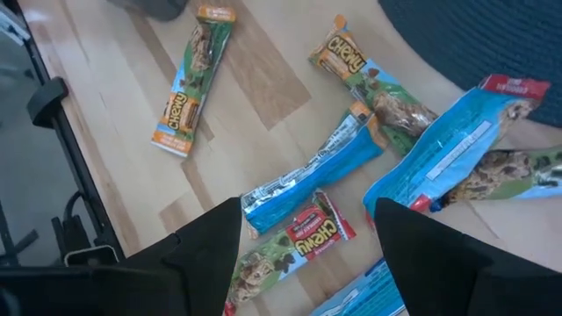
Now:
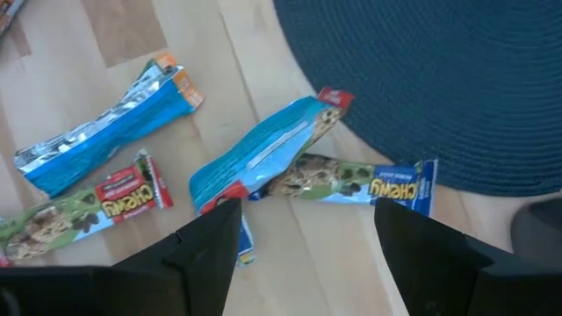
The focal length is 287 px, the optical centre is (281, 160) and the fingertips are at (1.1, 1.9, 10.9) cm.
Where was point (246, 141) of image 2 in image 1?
[418, 154]
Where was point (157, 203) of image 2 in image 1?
[341, 235]
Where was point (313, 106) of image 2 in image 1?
[490, 102]
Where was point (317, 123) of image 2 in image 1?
[503, 121]
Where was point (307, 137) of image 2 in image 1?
[493, 138]
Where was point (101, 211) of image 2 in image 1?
[295, 251]
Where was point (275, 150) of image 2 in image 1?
[457, 158]
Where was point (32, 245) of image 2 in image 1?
[247, 288]
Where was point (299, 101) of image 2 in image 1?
[464, 98]
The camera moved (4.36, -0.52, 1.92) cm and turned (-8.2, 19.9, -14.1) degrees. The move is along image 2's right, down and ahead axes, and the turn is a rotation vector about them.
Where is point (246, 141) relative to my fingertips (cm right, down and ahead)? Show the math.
Match in image 1: (418, 154)
Lens distortion: small
Corrected for the turn = (418, 154) rotated by (8.2, -19.9, 14.1) degrees = (313, 134)
Shift in x = 313 - 246 = 67 px
Pixels from centre = 313 - 281 = 32 px
Depth = (focal length * move right - pixels from centre * move ahead) / shift = (287 * 4.36 - 32 * 1.92) / 67 = (1251.32 - 61.44) / 67 = 1189.88 / 67 = 17.8 cm
Right of the camera = (x - centre x) * depth / focal length = (246 - 281) * 17.8 / 287 = -2.2 cm
Down from the camera = (y - centre y) * depth / focal length = (141 - 160) * 17.8 / 287 = -1.2 cm
From the fingertips = (right, down, depth) - fingertips = (-2.2, -1.2, 17.8) - (1.1, 1.9, 10.9) = (-3.3, -3.1, 6.9) cm
Would the fingertips close on that exact spot? no
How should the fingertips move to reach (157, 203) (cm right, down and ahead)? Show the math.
Match in image 1: (341, 235)
Lens distortion: small
Corrected for the turn = (341, 235) rotated by (8.2, -19.9, 14.1) degrees = (226, 192)
Shift in x = 226 - 157 = 69 px
Pixels from centre = 226 - 281 = -55 px
Depth = (focal length * move right - pixels from centre * move ahead) / shift = (287 * 4.36 - (-55) * 1.92) / 69 = (1251.32 - (-105.6)) / 69 = 1356.92 / 69 = 19.7 cm
Right of the camera = (x - centre x) * depth / focal length = (157 - 281) * 19.7 / 287 = -8.5 cm
Down from the camera = (y - centre y) * depth / focal length = (203 - 160) * 19.7 / 287 = 3.0 cm
From the fingertips = (right, down, depth) - fingertips = (-8.5, 3.0, 19.7) - (1.1, 1.9, 10.9) = (-9.6, 1.1, 8.8) cm
Would the fingertips close on that exact spot? no
